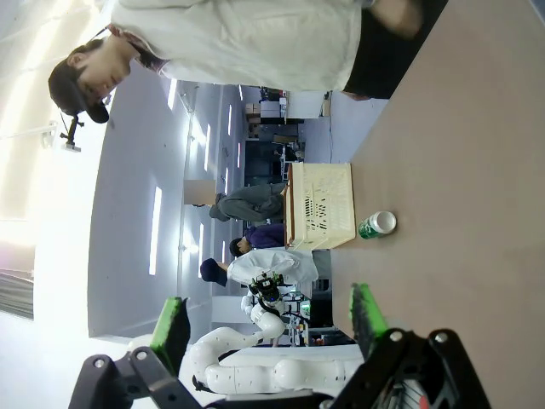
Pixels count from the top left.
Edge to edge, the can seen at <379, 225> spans 5.0 cm.
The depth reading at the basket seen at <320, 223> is 94.3 cm.
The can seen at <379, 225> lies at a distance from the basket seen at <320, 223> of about 32.6 cm.
